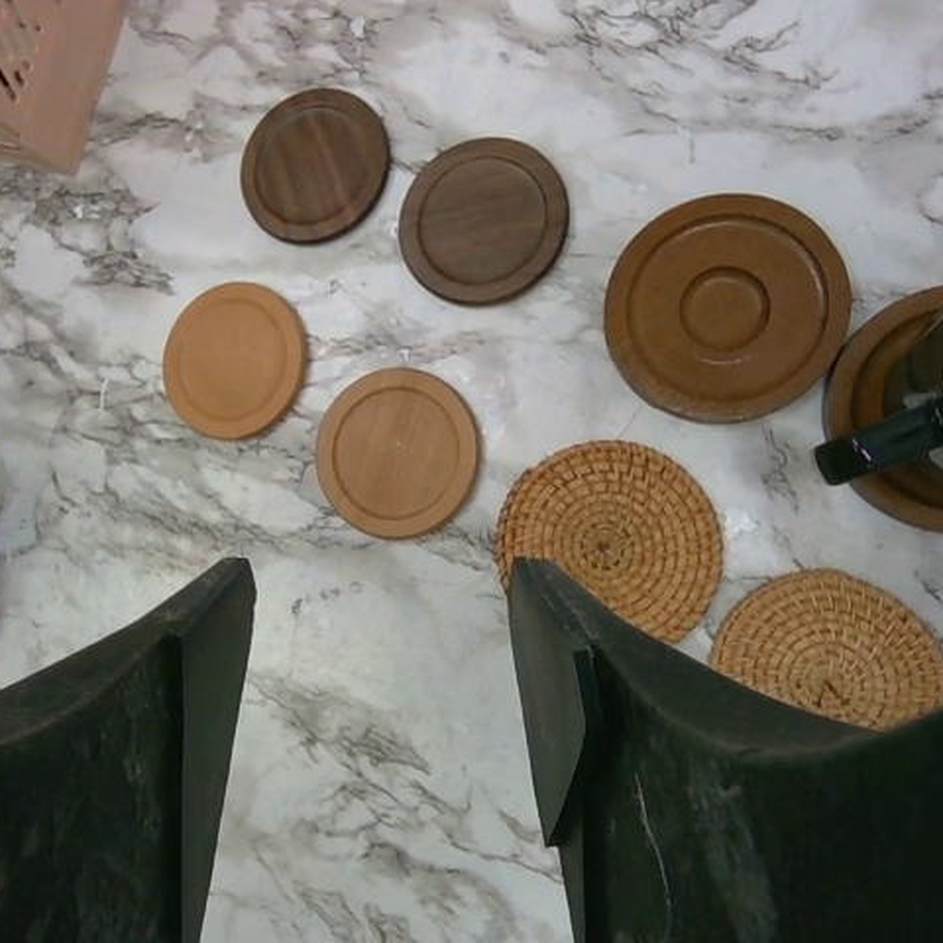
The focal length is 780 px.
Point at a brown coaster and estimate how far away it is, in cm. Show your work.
Position in the image: (729, 299)
Edge pixels: (606, 308), (849, 308)
Size in pixels = 849 - 606 = 243 px
Physical size ≈ 10.8 cm
Distance = focal length × physical size / size in pixels = 780 × 10.8 / 243 = 34.7 cm
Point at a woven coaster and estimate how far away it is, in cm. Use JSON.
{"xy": [820, 639], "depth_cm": 34.6}
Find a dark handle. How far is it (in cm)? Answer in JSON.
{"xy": [898, 441], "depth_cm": 24.9}
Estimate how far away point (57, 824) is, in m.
0.066
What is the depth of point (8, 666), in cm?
47.4
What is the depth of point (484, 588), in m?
0.396
